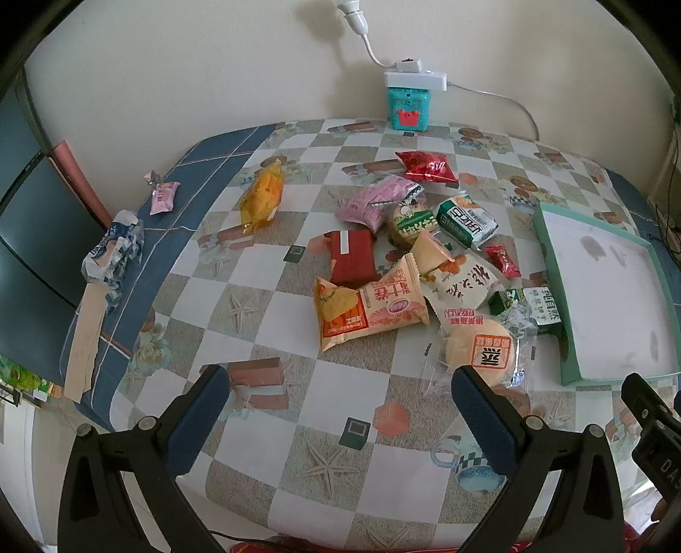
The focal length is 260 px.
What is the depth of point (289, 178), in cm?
38.1
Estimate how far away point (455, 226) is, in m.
0.258
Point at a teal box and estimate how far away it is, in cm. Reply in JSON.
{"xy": [410, 104], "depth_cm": 37.2}
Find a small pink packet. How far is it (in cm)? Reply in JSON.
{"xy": [362, 208], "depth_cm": 27.9}
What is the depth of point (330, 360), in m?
0.226
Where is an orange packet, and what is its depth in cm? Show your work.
Location: (393, 302)
Opposite edges: (317, 314), (420, 288)
Size in the image = √((420 - 317)² + (314 - 288)²) = 106 px
Physical size ≈ 9.1 cm
Distance = focal length × physical size / size in the image = 260 × 9.1 / 106 = 22.3 cm
